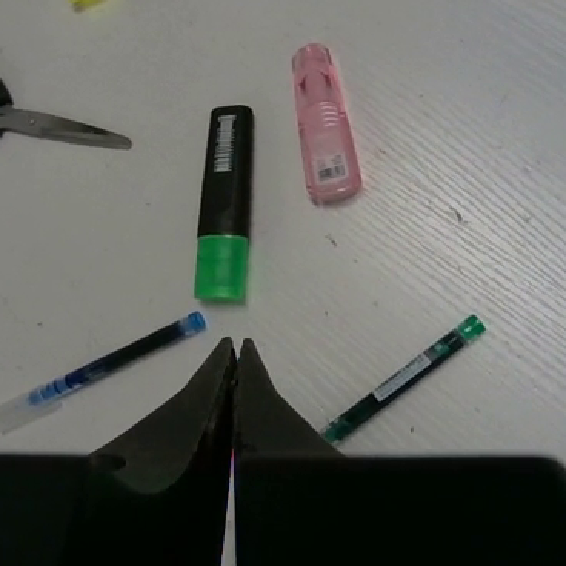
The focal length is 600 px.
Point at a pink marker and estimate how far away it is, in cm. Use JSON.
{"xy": [323, 122], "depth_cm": 30.3}
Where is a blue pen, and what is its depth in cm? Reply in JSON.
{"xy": [100, 371], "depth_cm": 32.9}
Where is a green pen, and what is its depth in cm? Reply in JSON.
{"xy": [408, 377], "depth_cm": 27.6}
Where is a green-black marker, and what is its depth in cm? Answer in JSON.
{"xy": [222, 200], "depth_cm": 31.2}
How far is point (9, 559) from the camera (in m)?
0.030
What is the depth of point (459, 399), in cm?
27.4
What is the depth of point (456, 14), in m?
0.303
